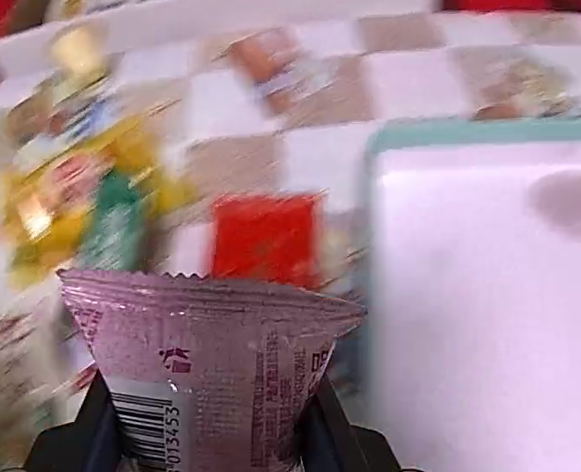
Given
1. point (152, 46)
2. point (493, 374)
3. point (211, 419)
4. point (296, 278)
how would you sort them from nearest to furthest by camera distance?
point (211, 419)
point (493, 374)
point (296, 278)
point (152, 46)

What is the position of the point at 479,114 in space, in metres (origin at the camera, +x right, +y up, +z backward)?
(0.122, 0.075, -0.316)

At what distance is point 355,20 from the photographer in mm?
390

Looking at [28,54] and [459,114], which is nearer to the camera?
[459,114]

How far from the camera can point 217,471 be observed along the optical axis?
10.1 centimetres

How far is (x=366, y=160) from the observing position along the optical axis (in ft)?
1.002

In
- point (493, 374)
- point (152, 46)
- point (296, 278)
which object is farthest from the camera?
point (152, 46)

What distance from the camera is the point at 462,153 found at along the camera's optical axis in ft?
0.920

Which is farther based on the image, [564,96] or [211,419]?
[564,96]

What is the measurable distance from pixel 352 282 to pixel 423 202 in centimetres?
6.1

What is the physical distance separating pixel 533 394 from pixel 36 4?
0.588 metres

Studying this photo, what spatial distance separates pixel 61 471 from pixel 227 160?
25.7 centimetres

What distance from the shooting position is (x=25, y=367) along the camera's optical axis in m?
0.223

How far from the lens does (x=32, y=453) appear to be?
0.268 ft

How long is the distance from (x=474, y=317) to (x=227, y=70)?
24.2 centimetres

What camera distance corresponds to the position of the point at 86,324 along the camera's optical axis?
0.101 m

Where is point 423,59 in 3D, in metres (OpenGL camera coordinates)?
(0.096, 0.122, -0.351)

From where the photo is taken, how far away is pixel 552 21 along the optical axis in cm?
36.7

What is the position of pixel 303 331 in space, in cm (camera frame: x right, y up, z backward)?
(0.3, -1.9, -10.4)

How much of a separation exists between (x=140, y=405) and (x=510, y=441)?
16.3cm

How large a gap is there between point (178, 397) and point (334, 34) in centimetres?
33.7

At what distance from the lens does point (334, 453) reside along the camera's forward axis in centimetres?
9.0

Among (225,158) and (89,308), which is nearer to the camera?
(89,308)
